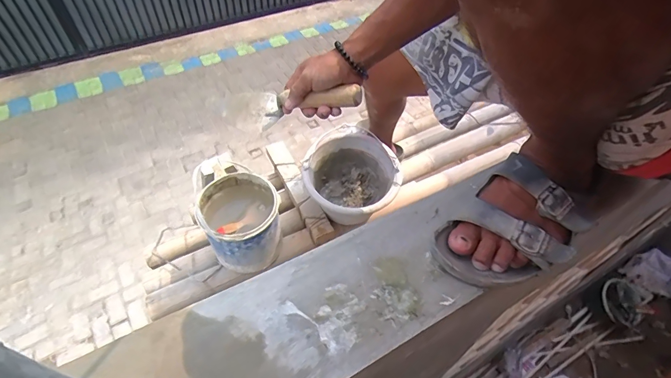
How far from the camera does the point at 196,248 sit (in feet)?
3.284

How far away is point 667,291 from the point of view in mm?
1988

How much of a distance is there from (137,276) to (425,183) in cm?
200.2

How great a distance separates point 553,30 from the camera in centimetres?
18.3

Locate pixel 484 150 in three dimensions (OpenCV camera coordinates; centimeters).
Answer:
(46.4, -11.9, 116.5)

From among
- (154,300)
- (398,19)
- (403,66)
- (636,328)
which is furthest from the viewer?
(636,328)

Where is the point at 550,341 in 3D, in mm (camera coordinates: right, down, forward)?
(1070, 757, 1864)

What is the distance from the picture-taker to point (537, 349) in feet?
6.051

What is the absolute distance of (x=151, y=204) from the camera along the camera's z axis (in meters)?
2.616

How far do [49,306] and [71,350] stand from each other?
0.305 meters

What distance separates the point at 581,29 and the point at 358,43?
345mm

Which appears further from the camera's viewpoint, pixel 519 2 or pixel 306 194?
pixel 306 194

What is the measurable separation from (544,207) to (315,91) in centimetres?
32.0

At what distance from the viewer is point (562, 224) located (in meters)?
0.390

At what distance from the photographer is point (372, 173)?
1.016 metres

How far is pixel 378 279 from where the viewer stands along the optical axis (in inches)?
15.45

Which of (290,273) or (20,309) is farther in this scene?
(20,309)

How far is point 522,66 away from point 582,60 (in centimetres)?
2.9

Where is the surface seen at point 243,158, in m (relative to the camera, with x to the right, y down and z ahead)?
(-0.709, -0.234, 2.890)

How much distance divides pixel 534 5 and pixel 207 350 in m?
0.355

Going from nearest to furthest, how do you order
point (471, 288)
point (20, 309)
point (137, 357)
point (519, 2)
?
point (519, 2), point (137, 357), point (471, 288), point (20, 309)

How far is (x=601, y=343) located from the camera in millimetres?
1846
